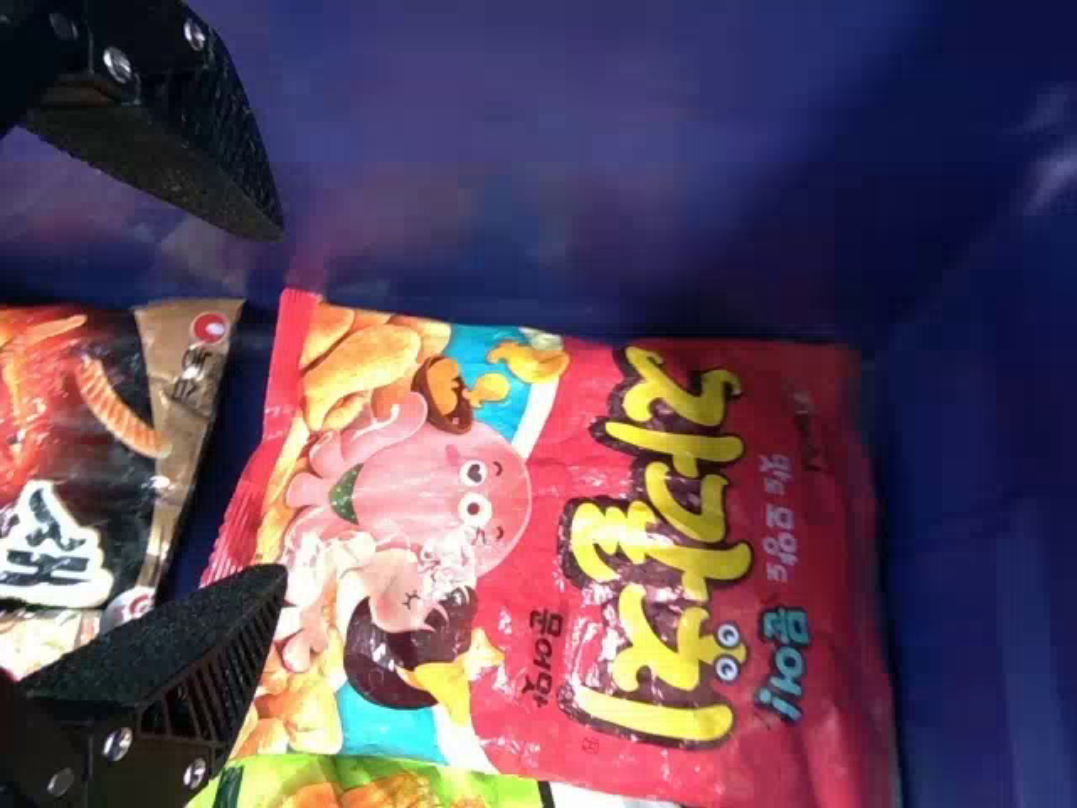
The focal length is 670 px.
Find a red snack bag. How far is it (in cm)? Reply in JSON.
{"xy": [581, 563], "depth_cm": 20.5}
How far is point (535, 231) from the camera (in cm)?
22.6
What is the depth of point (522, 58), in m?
0.163
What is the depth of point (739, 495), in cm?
21.7
